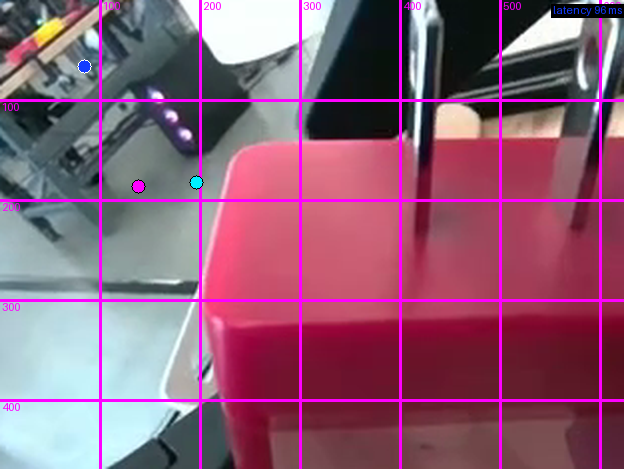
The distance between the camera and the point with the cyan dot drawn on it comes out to 11.3 ft.
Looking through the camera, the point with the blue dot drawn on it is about 12.1 ft away.
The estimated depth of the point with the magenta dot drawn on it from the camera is 12.7 ft.
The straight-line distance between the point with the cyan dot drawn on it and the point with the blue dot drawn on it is 3.0 ft.
